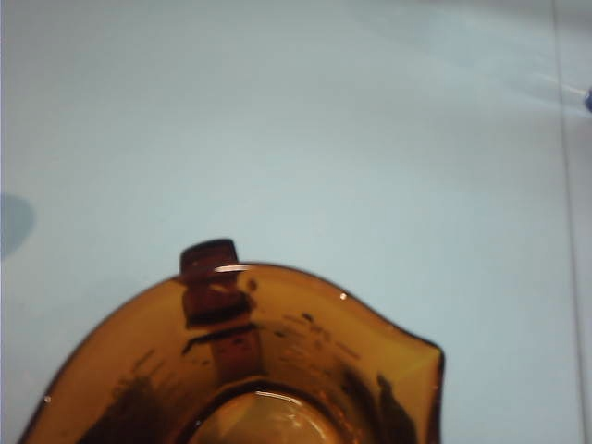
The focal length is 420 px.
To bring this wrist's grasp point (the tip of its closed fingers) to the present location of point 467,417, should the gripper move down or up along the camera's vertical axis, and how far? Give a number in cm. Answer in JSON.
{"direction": "down", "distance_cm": 3.1}

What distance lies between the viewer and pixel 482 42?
33.4 centimetres

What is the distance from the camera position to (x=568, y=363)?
16.0 cm

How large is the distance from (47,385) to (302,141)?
165 millimetres

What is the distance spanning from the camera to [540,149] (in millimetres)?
246

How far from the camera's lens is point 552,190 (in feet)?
0.733

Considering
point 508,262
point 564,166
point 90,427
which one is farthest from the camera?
point 564,166

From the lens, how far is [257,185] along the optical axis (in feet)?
0.707

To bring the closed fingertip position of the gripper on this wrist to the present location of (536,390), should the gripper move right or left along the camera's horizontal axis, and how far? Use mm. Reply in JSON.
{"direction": "right", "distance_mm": 94}

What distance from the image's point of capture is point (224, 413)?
11.2cm

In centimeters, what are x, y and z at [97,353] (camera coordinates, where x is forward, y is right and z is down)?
(7.3, -3.5, 2.3)

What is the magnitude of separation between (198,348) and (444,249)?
13.8cm

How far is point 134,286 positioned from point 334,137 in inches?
5.36

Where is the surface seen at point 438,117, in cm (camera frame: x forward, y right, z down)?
(26.2, 8.6, -6.4)

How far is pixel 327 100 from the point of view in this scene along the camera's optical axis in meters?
0.271

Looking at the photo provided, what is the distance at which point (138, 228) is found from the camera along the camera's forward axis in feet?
0.634

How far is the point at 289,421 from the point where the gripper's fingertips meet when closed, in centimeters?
2.3

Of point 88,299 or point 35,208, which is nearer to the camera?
point 88,299

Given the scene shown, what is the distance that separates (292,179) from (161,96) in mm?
110

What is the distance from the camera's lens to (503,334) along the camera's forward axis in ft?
0.547

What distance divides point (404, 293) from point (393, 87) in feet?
0.534

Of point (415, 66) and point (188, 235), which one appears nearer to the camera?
point (188, 235)

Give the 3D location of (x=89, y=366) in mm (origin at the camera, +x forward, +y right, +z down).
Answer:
(71, -36, 25)

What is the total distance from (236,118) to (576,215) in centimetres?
19.1

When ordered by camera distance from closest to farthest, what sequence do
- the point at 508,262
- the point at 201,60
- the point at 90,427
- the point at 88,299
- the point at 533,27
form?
the point at 90,427 → the point at 88,299 → the point at 508,262 → the point at 201,60 → the point at 533,27

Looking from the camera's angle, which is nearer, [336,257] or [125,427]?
[125,427]

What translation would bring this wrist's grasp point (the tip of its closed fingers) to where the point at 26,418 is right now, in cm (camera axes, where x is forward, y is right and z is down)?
(4.2, -8.2, 2.8)
